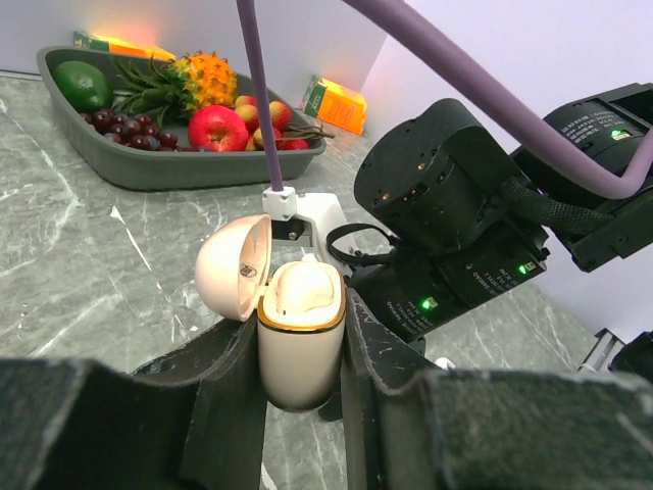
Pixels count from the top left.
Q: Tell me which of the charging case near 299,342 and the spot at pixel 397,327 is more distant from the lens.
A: The spot at pixel 397,327
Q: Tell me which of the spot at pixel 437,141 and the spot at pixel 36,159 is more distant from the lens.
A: The spot at pixel 36,159
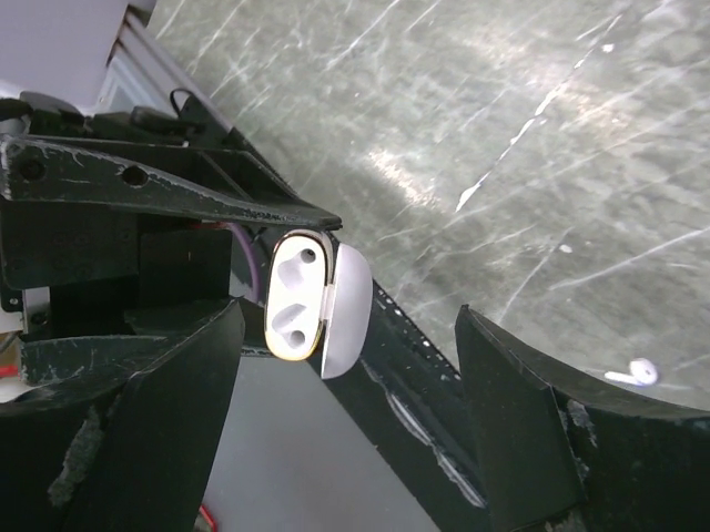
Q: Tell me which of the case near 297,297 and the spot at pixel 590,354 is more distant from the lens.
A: The spot at pixel 590,354
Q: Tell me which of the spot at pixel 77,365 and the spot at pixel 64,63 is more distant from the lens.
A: The spot at pixel 64,63
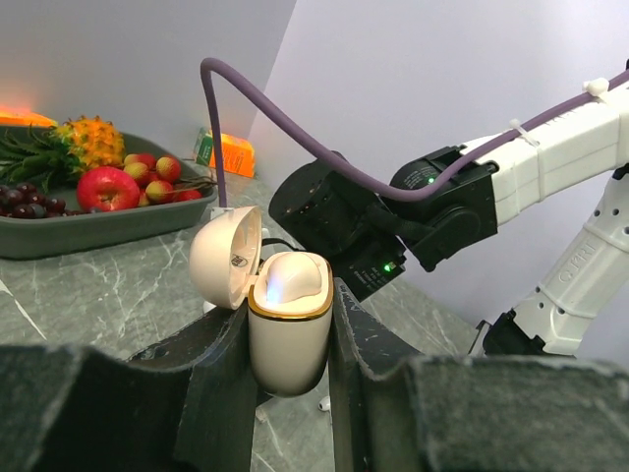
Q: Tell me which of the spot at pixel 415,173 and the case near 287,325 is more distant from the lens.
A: The spot at pixel 415,173
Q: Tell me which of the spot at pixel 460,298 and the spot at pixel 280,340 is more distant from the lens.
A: The spot at pixel 460,298
